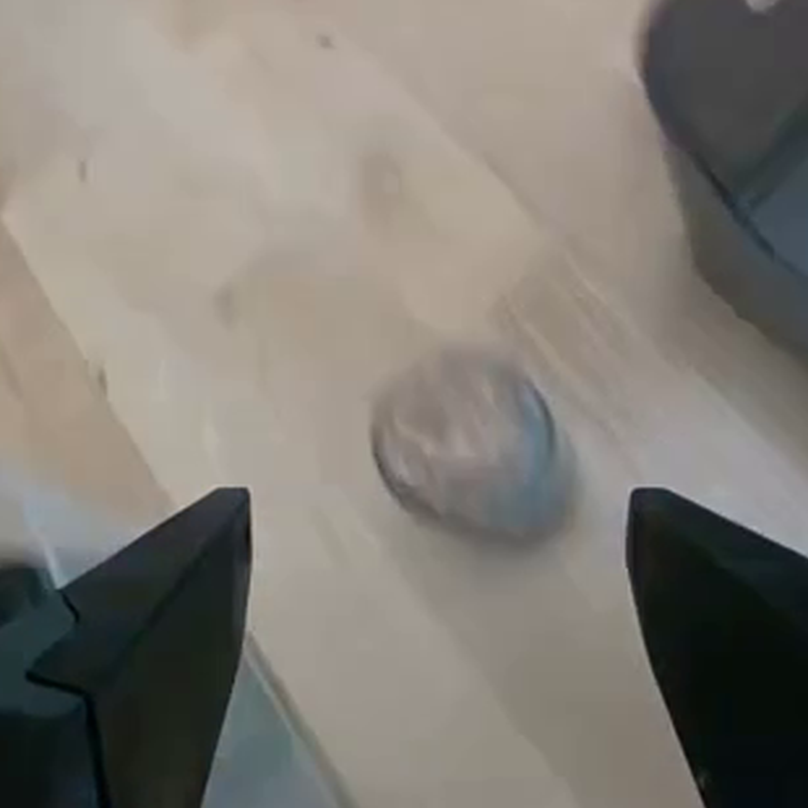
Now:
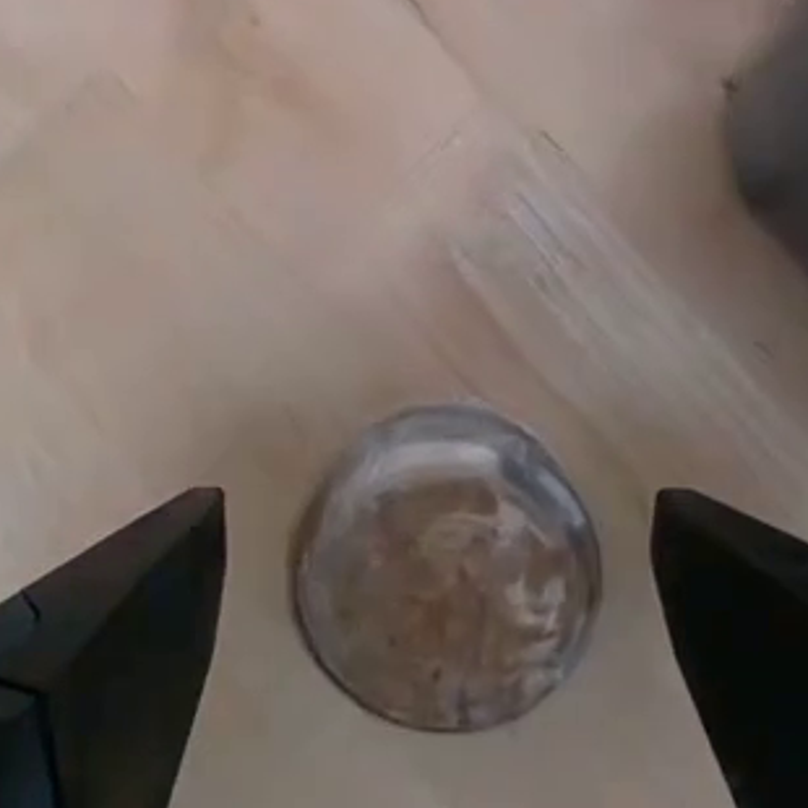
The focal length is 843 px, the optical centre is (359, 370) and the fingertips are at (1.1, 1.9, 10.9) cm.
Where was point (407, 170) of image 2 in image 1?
[489, 265]
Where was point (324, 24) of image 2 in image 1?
[443, 184]
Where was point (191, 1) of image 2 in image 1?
[366, 171]
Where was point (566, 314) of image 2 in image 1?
[581, 341]
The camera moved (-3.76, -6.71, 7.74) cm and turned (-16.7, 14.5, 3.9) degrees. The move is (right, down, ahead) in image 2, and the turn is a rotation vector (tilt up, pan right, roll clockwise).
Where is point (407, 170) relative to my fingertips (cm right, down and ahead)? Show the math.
Same point in image 1: (489, 265)
Lens distortion: small
With the camera's turn undone = (489, 265) rotated by (16.7, -14.5, -3.9) degrees = (258, -3)
Shift in y = -3 - 170 = -173 px
Pixels from centre = -3 - 370 = -373 px
Depth = (focal length × move down - pixels from centre × move ahead) / shift = (843 × (-6.71) - (-373) × 7.74) / (-173) = (-5656.53 - (-2887.02)) / (-173) = -2769.51 / (-173) = 16.0 cm
Right of the camera = (x - centre x) × depth / focal length = (407 - 359) × 16.0 / 843 = 0.9 cm
Down from the camera = (y - centre y) × depth / focal length = (170 - 370) × 16.0 / 843 = -3.8 cm
From the fingertips = (right, down, depth) - fingertips = (0.9, -3.8, 16.0) - (1.1, 1.9, 10.9) = (-0.2, -5.7, 5.1) cm
Between the fingers? no
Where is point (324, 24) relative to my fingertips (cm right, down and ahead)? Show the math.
Same point in image 1: (443, 184)
Lens distortion: small
With the camera's turn undone = (443, 184) rotated by (16.7, -14.5, -3.9) degrees = (200, -103)
Shift in y = -103 - 24 = -127 px
Pixels from centre = -103 - 370 = -473 px
Depth = (focal length × move down - pixels from centre × move ahead) / shift = (843 × (-6.71) - (-473) × 7.74) / (-127) = (-5656.53 - (-3661.02)) / (-127) = -1995.51 / (-127) = 15.7 cm
Right of the camera = (x - centre x) × depth / focal length = (324 - 359) × 15.7 / 843 = -0.7 cm
Down from the camera = (y - centre y) × depth / focal length = (24 - 370) × 15.7 / 843 = -6.4 cm
From the fingertips = (right, down, depth) - fingertips = (-0.7, -6.4, 15.7) - (1.1, 1.9, 10.9) = (-1.8, -8.3, 4.8) cm
Between the fingers? no
